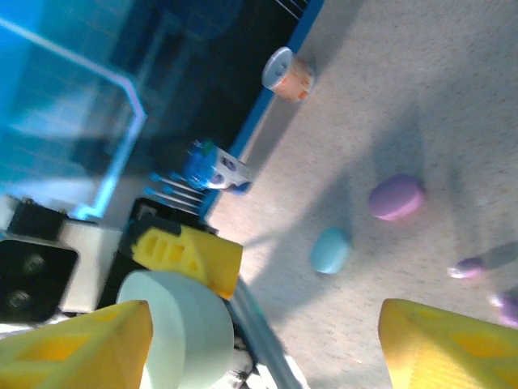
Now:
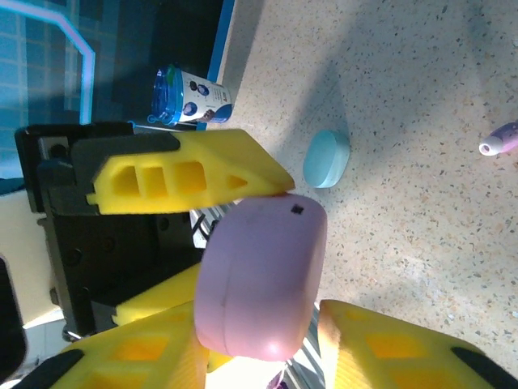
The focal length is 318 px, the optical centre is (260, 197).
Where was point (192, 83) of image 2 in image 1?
[223, 158]
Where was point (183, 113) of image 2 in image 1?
[211, 182]
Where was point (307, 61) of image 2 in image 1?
[326, 169]
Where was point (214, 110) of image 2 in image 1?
[237, 185]
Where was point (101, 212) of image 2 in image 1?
moved
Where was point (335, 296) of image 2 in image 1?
[320, 370]
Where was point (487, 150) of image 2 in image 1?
[455, 273]
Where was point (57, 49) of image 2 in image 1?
[117, 106]
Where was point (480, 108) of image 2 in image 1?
[452, 241]
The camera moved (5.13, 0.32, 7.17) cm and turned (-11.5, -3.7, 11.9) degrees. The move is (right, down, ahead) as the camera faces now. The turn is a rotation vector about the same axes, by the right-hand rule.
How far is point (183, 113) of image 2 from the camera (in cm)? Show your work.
Match in image 1: (211, 182)
Lens distortion: small
With the camera's turn undone = (211, 182) rotated by (11.5, 3.7, -11.9) degrees = (222, 126)
Disparity in x = 222 − 183 = 39 px
Pixels from centre = 222 − 260 = -38 px
Depth = (focal length × move right − pixels from centre × move ahead) ÷ disparity = (318 × 5.13 − (-38) × 7.17) ÷ 39 = (1631.34 − (-272.46)) ÷ 39 = 1903.8 ÷ 39 = 48.8 cm
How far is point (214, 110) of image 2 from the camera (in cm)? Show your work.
Match in image 1: (237, 185)
Lens distortion: small
With the camera's turn undone = (237, 185) rotated by (11.5, 3.7, -11.9) degrees = (248, 123)
Disparity in x = 248 − 214 = 34 px
Pixels from centre = 248 − 260 = -12 px
Depth = (focal length × move right − pixels from centre × move ahead) ÷ disparity = (318 × 5.13 − (-12) × 7.17) ÷ 34 = (1631.34 − (-86.04)) ÷ 34 = 1717.38 ÷ 34 = 50.5 cm
